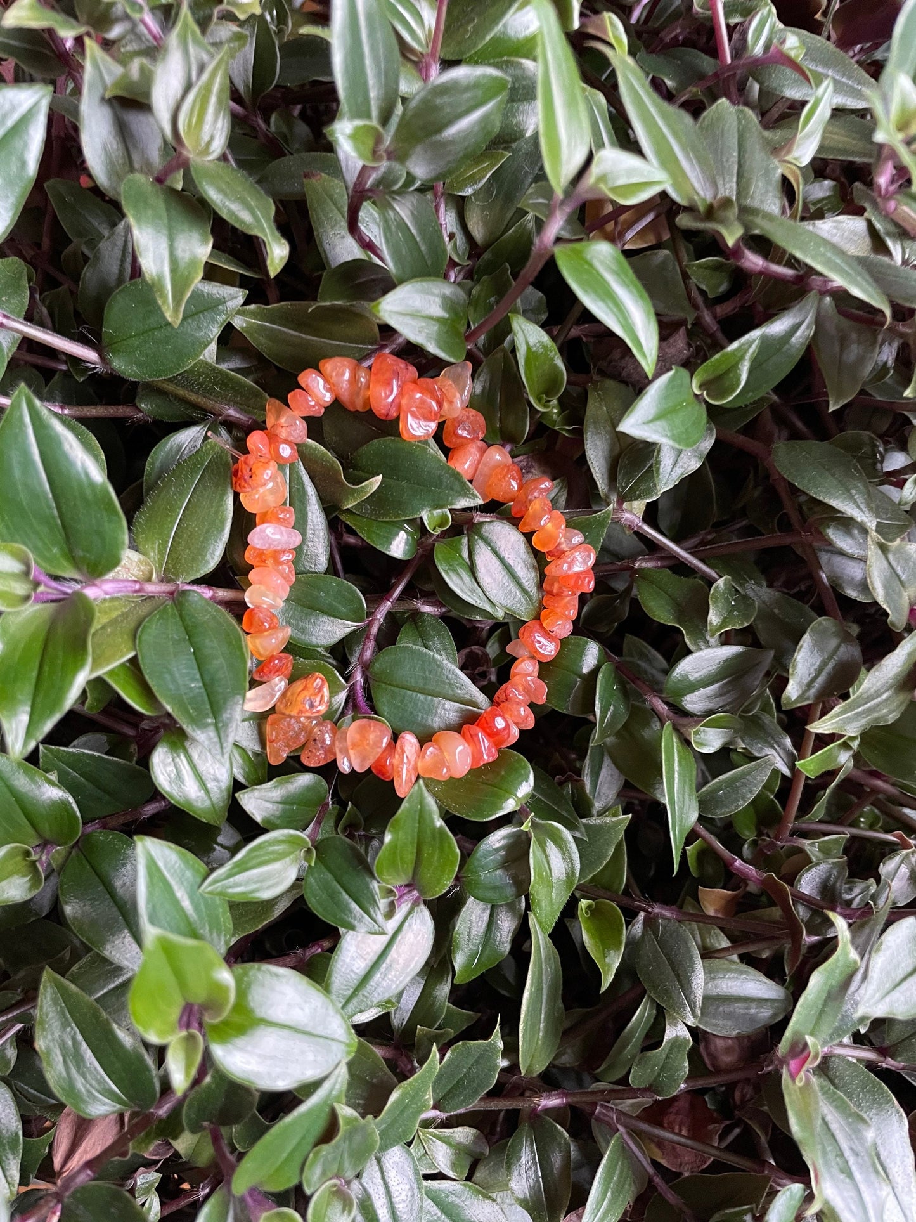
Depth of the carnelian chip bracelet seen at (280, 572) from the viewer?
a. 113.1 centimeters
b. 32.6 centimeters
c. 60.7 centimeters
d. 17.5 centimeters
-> d
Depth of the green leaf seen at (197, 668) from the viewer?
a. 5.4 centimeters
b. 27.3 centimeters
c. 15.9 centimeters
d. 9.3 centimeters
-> c
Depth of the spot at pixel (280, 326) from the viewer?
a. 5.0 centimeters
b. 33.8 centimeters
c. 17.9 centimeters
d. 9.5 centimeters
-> c
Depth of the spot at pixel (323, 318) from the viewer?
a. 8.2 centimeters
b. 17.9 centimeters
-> b
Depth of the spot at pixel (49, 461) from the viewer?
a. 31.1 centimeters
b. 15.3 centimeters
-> b
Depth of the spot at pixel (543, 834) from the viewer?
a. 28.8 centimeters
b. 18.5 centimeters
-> b
